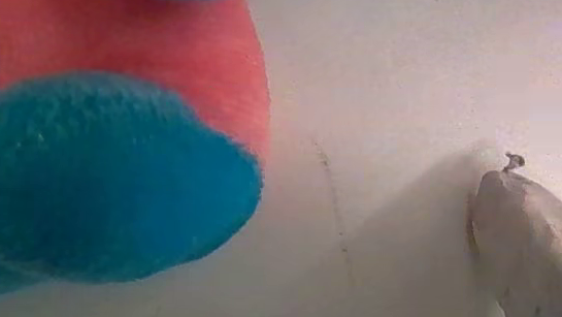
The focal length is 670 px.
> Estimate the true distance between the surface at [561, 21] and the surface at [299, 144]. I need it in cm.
The direct distance between the surface at [561, 21] and the surface at [299, 144] works out to 6.1 centimeters.
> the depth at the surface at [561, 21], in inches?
Measured from the camera, the surface at [561, 21] is 6.2 inches away.
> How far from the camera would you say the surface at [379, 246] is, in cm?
The surface at [379, 246] has a depth from the camera of 14.8 centimeters.
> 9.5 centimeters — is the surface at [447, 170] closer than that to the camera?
nope
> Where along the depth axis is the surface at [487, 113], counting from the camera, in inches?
The distance between the lens and the surface at [487, 113] is 6.0 inches.
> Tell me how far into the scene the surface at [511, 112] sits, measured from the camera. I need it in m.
Relative to the camera, the surface at [511, 112] sits at a depth of 0.153 meters.
